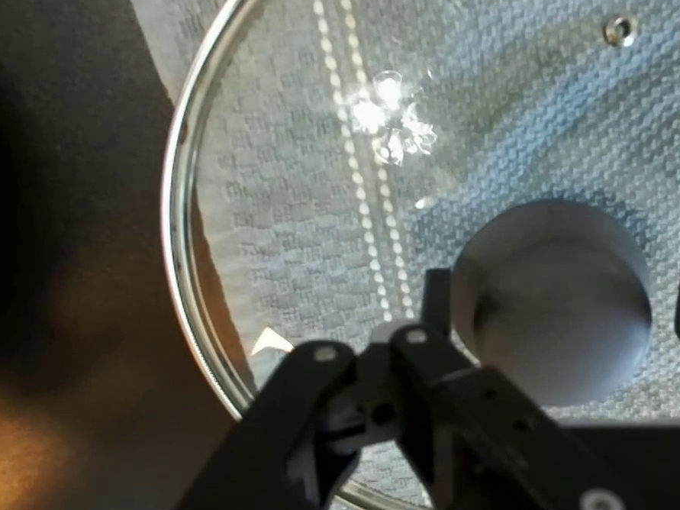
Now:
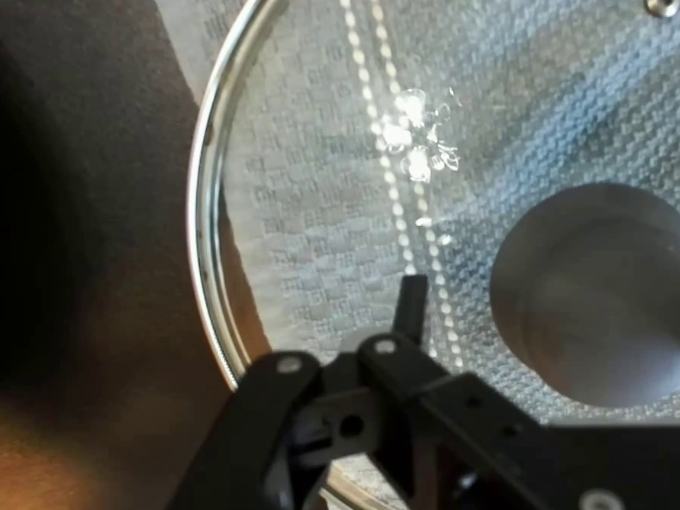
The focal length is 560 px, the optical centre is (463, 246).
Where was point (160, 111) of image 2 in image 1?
[133, 102]
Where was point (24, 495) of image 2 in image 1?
out of view
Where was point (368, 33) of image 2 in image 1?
[340, 41]
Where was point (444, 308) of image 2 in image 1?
[406, 301]
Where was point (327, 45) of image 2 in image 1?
[299, 50]
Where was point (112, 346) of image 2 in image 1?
[83, 324]
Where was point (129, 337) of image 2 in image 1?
[100, 316]
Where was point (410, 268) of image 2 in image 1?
[375, 263]
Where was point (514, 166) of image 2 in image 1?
[476, 174]
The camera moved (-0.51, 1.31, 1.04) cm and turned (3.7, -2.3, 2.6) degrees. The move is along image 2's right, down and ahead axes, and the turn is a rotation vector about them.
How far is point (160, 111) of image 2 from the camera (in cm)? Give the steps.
Same point in image 1: (133, 102)
Lens distortion: small
Corrected for the turn = (133, 102) rotated by (-3.7, 2.3, -2.6) degrees = (162, 157)
Parallax in y = 157 - 111 = 46 px
Pixels from centre = 157 - 246 = -89 px
Depth = (focal length · move down - pixels from centre · move ahead) / parallax = (560 · 1.31 - (-89) · 1.04) / 46 = (733.6 - (-92.56)) / 46 = 826.16 / 46 = 18.0 cm
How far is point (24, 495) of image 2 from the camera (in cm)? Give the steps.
Same point in image 1: out of view, so can't triangulate
Depth ≈ 23.0 cm
